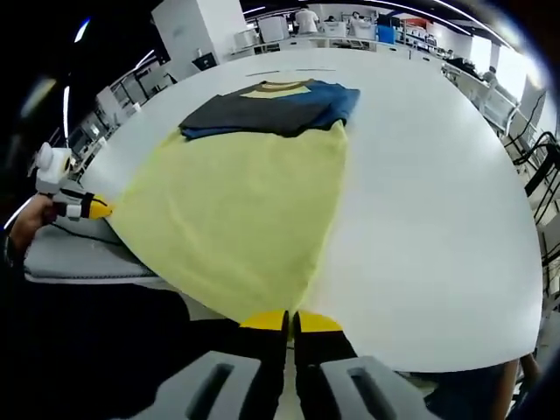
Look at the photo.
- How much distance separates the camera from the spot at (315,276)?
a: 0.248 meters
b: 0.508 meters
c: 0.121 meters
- c: 0.121 meters
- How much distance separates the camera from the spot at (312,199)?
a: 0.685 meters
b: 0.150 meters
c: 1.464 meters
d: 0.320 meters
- b: 0.150 meters
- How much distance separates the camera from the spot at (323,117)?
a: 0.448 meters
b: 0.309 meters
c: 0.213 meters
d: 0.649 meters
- c: 0.213 meters
